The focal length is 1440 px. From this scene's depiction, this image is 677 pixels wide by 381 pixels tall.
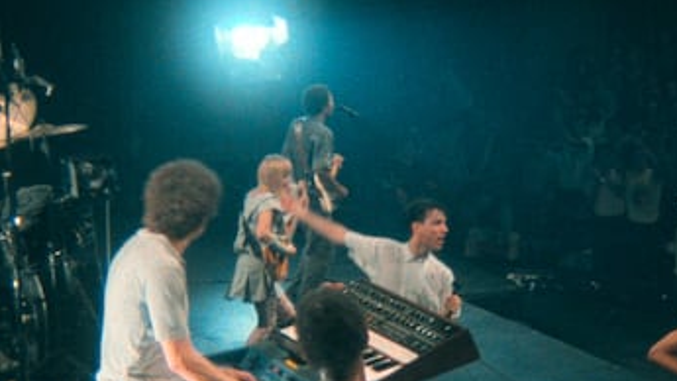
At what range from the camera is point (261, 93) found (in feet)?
57.5

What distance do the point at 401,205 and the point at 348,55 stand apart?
12.2ft

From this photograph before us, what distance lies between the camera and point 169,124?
17.2 meters

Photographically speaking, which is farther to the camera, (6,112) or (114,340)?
(6,112)

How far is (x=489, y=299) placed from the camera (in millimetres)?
12009

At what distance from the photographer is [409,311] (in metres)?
5.59

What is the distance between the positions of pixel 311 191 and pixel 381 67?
8.51 metres

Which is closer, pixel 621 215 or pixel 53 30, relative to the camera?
pixel 621 215

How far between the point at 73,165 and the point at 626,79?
8.99m

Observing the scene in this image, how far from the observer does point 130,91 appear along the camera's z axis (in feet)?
53.0

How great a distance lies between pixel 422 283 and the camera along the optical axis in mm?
6546

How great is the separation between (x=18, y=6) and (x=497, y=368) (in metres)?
8.30

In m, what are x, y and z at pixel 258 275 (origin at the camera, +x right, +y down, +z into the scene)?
(-0.48, 0.51, 8.62)

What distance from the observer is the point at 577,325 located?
11481 millimetres

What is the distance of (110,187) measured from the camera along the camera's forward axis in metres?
8.80

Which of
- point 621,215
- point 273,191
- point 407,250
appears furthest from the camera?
point 621,215

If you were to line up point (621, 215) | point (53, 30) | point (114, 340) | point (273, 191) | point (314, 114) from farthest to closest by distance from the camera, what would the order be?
point (53, 30) → point (621, 215) → point (314, 114) → point (273, 191) → point (114, 340)

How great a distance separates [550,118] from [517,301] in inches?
212

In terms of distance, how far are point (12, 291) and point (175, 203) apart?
3918 millimetres

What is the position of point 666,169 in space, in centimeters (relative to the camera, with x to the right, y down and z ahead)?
(293, -19, 1270)

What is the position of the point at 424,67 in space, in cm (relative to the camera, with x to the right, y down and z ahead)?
(113, -160, 1884)

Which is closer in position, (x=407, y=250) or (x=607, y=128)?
(x=407, y=250)

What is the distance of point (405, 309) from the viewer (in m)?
5.63
